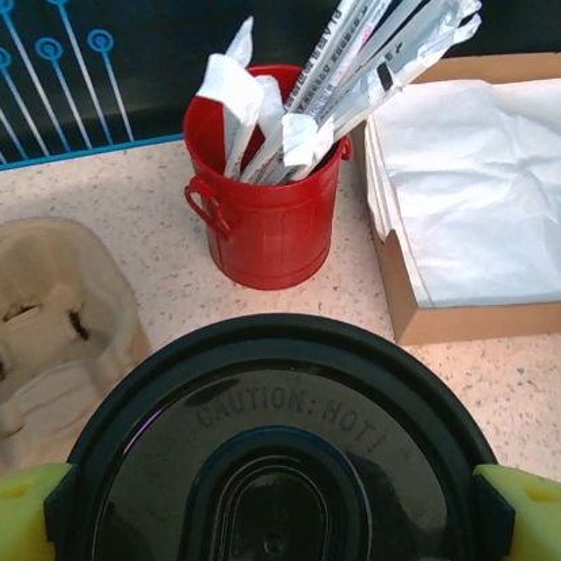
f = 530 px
1. in camera coordinates (x right, y up, z forward), what is the position of the round black lid? use meters.
(0.001, -0.026, 0.093)
